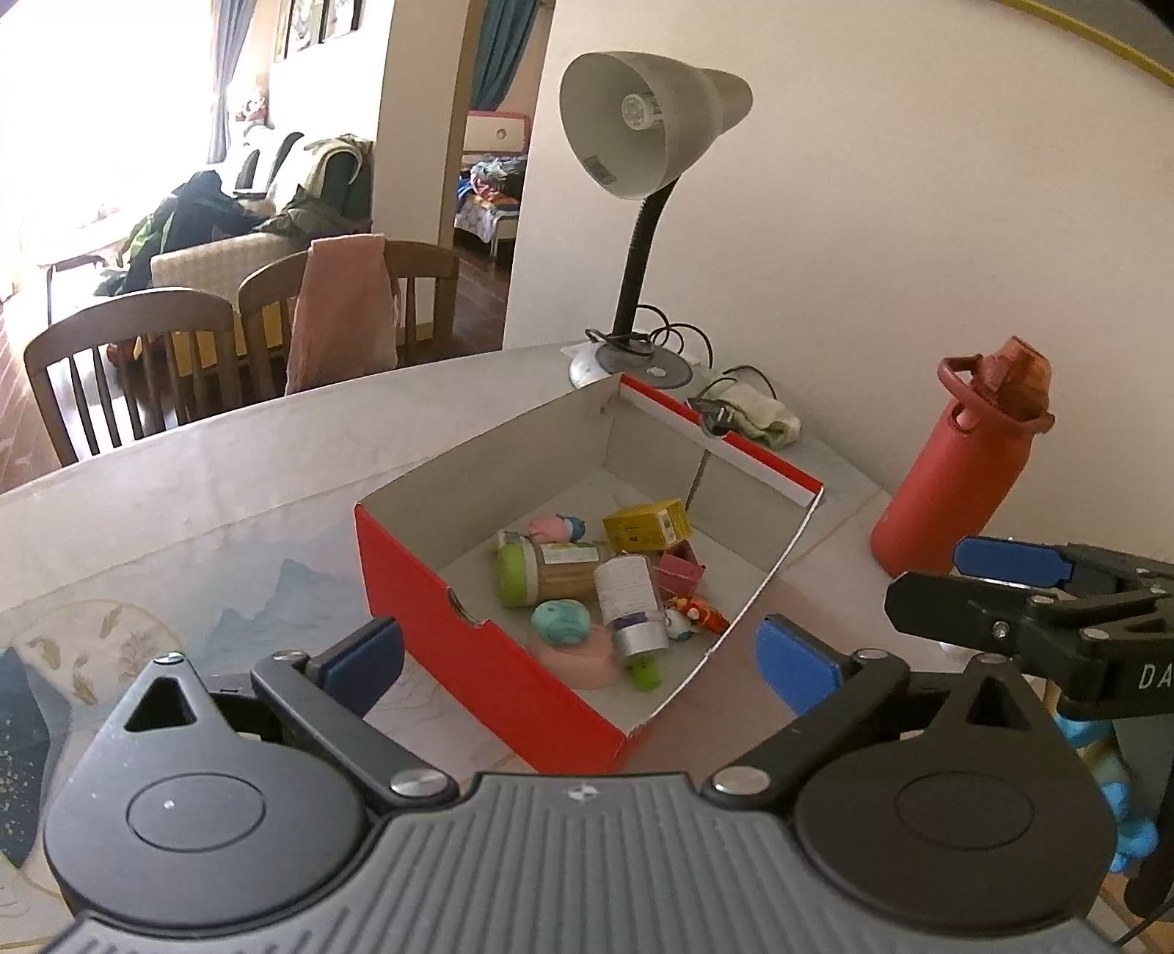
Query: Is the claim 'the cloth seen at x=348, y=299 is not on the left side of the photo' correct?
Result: no
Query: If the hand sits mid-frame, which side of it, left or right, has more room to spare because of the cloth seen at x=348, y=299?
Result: right
